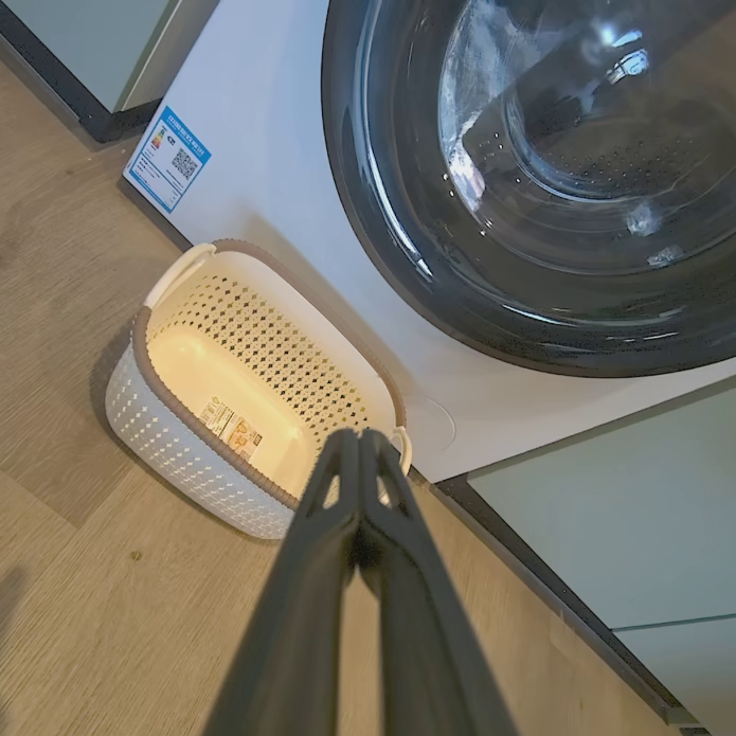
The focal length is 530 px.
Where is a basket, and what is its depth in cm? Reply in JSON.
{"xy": [245, 379], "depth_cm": 66.8}
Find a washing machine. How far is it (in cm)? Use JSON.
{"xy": [597, 197], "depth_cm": 48.5}
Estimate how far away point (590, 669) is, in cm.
96.6
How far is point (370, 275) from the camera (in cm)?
61.2
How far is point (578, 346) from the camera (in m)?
0.526
